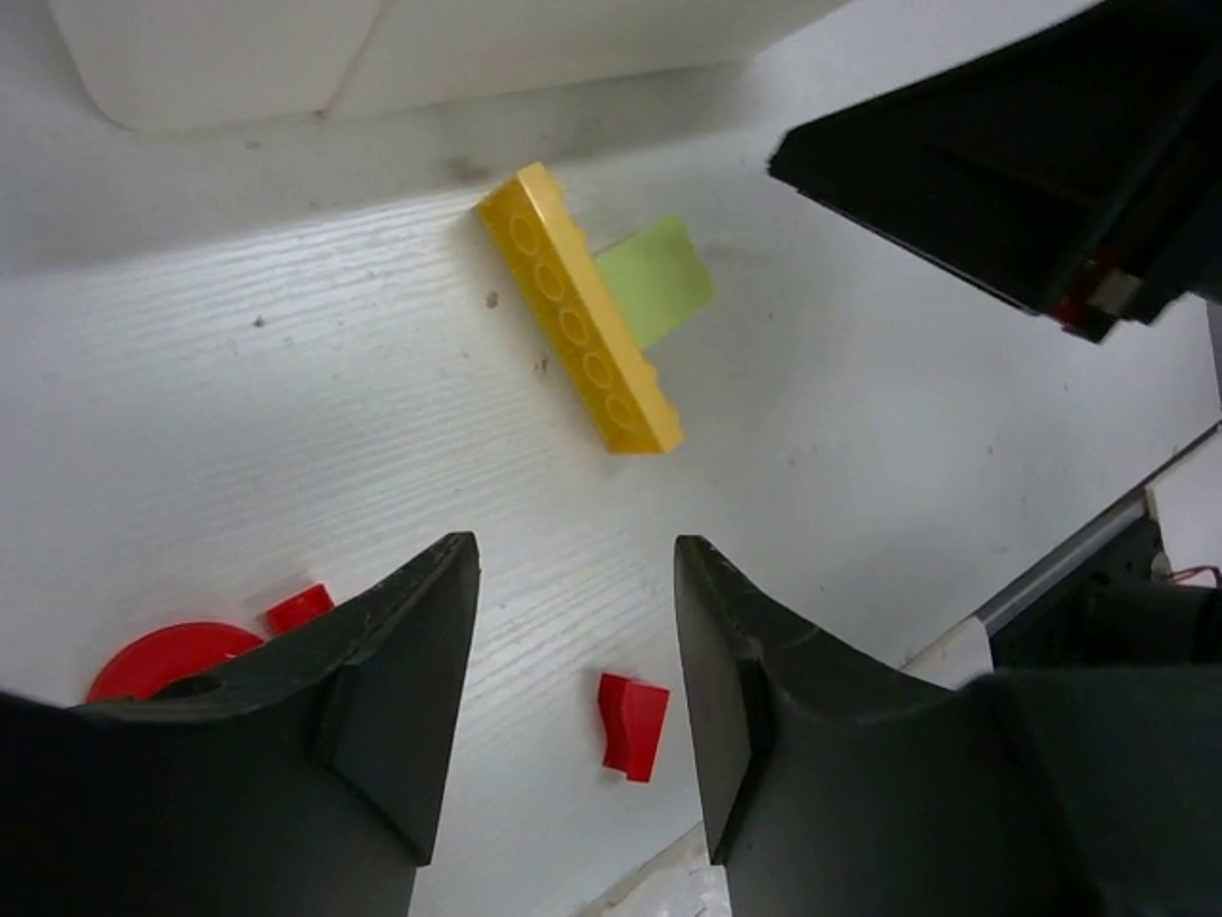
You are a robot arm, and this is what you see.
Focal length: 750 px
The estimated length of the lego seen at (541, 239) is 93 mm.
